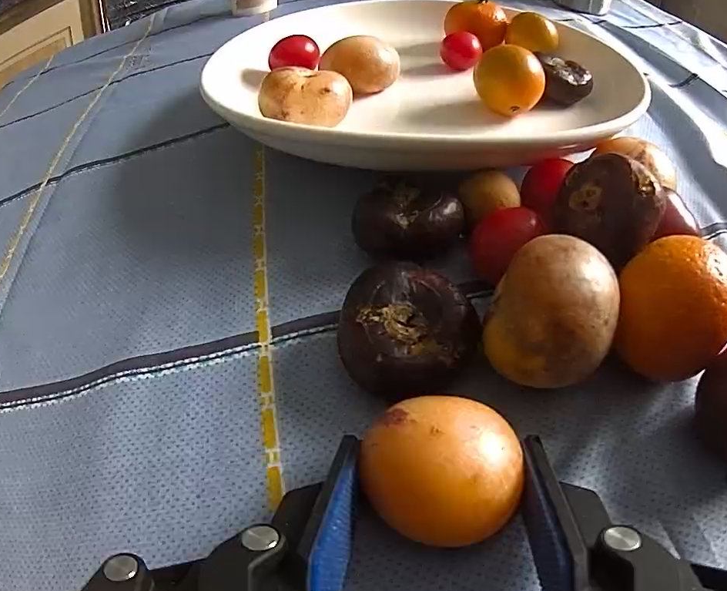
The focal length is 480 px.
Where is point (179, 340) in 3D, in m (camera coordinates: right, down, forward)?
(-0.068, 0.015, 0.164)

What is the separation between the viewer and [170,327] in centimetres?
16.9

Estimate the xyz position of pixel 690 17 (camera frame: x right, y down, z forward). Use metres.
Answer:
(1.128, -1.068, 1.205)

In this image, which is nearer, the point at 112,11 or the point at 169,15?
the point at 169,15

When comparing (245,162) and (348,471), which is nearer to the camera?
(348,471)

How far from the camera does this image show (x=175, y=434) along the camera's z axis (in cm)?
13.9

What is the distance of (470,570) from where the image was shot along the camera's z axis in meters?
0.101

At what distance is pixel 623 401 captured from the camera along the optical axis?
0.127 metres

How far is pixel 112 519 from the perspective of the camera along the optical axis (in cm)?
12.0

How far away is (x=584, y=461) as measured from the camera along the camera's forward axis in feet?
0.381

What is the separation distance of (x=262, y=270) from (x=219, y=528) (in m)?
0.099

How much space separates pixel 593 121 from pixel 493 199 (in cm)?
10.6

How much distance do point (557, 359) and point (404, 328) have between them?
0.045 metres

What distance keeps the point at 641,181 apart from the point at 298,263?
0.127m

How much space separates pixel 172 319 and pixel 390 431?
0.106 metres

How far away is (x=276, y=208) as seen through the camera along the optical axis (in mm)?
208

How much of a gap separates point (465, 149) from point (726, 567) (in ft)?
0.525

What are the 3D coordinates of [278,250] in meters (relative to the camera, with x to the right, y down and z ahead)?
(-0.035, -0.018, 0.190)

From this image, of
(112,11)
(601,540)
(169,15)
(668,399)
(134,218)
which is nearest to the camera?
(601,540)

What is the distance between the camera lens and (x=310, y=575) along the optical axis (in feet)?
0.231

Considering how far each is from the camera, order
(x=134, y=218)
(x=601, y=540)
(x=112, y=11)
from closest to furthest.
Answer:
1. (x=601, y=540)
2. (x=134, y=218)
3. (x=112, y=11)

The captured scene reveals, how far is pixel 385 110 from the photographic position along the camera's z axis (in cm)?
24.1

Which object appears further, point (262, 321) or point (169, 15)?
point (169, 15)
